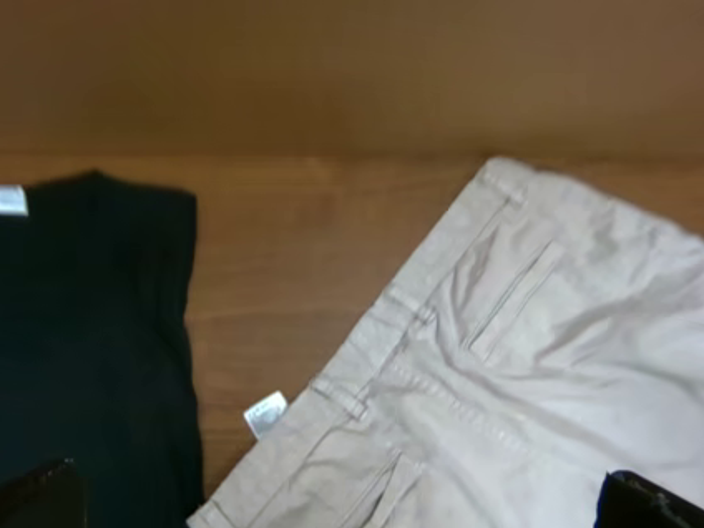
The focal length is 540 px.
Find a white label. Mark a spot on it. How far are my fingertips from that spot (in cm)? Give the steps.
Where the fingertips would meet: at (339, 489), depth ≈ 9.5 cm
White label: at (263, 414), depth ≈ 46.8 cm
Ahead = object depth - fingertip depth = 46.8 - 9.5 = 37.3 cm
Right of the fingertips ≈ -7.0 cm
Down from the fingertips ≈ 6.6 cm
Total distance = √(ahead² + right² + down²) = √(37.3² + (-7.0)² + 6.6²) = 38.5 cm
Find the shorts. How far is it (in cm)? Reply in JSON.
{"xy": [568, 352], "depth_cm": 48.1}
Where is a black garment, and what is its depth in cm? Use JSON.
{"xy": [27, 374], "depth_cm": 45.2}
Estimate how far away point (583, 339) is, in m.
0.48
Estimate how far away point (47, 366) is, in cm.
45.4
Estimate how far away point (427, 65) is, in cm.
40.4
